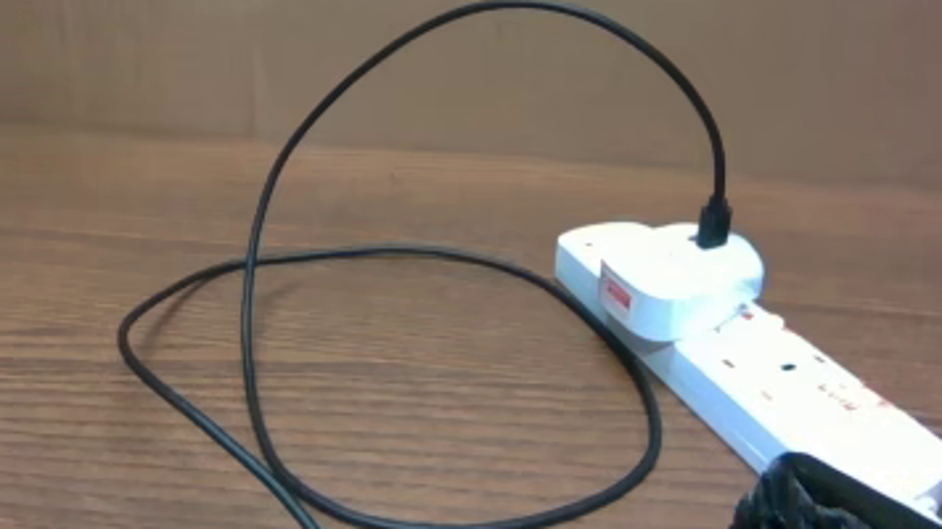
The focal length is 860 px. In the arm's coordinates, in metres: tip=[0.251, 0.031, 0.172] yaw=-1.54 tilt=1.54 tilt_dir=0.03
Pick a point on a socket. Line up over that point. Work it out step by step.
Socket: pixel (803, 379)
Spot straight below the gripper: below the image
Offset right in the image ≈ 0.193 m
Offset up in the image ≈ 0.215 m
Image right, in the arm's axes = (cos(yaw), sin(yaw)) = (cos(-1.54), sin(-1.54)) = (0.031, -1.000)
Image up, in the arm's axes = (-sin(yaw), cos(yaw)) = (1.000, 0.031)
Move = offset right × image right + offset up × image up = 0.193 × (0.031, -1.000) + 0.215 × (1.000, 0.031) = (0.221, -0.186) m
New position = tip + move = (0.251, 0.031) + (0.221, -0.186) = (0.472, -0.155) m
Length of the move = √(0.221² + (-0.186)²) = 0.289 m
Already lined up (within 0.02 m)? 0.289 ≥ 0.02, so no
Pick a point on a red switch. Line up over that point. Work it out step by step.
Red switch: pixel (623, 294)
Spot straight below the gripper: below the image
Offset right in the image ≈ 0.126 m
Offset up in the image ≈ 0.256 m
Image right, in the arm's axes = (cos(yaw), sin(yaw)) = (cos(-1.54), sin(-1.54)) = (0.031, -1.000)
Image up, in the arm's axes = (-sin(yaw), cos(yaw)) = (1.000, 0.031)
Move = offset right × image right + offset up × image up = 0.126 × (0.031, -1.000) + 0.256 × (1.000, 0.031) = (0.260, -0.118) m
New position = tip + move = (0.251, 0.031) + (0.260, -0.118) = (0.511, -0.087) m
Length of the move = √(0.260² + (-0.118)²) = 0.286 m
Already lined up (within 0.02 m)? 0.286 ≥ 0.02, so no
